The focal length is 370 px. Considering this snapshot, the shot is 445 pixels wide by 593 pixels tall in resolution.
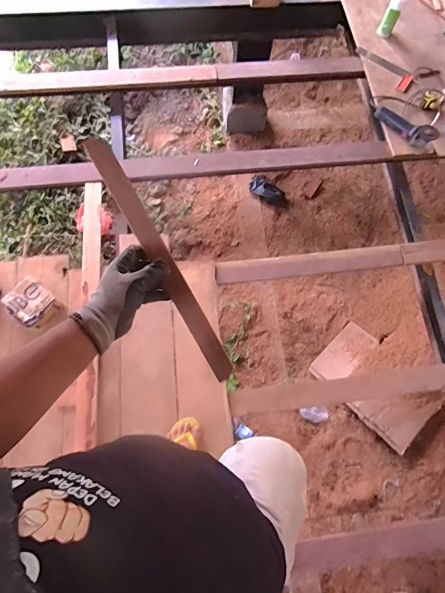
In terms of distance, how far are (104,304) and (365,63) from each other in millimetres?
2028

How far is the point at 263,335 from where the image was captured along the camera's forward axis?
7.398 ft

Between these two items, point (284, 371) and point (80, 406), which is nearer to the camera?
point (80, 406)

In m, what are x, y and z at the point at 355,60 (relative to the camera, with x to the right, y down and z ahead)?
(0.656, -1.168, 1.840)

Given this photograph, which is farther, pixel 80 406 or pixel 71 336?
pixel 80 406

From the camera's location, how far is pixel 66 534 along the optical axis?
0.186 meters

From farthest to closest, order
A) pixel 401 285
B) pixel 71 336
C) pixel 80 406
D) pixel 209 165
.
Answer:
1. pixel 401 285
2. pixel 209 165
3. pixel 80 406
4. pixel 71 336

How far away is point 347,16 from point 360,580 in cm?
288.5

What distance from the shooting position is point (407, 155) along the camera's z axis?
5.478 feet

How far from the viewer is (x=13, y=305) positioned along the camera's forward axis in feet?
4.212

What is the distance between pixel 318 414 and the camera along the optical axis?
2156 millimetres

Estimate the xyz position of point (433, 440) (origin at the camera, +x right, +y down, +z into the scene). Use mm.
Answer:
(1205, 822, 2129)

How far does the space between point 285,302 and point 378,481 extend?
113.9 cm

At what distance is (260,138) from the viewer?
267.6 cm

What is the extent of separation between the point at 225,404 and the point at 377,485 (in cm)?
136.3

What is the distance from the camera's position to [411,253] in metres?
1.515

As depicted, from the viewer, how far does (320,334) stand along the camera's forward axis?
2.323m

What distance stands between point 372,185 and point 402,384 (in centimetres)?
164.9

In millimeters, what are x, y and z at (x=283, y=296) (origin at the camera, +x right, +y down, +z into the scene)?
(382, 1, 2349)

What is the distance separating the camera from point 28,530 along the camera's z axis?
0.591 feet

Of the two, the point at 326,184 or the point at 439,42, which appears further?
the point at 326,184

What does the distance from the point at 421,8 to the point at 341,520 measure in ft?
8.851

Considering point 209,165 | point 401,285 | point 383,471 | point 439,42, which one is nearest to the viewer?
point 209,165
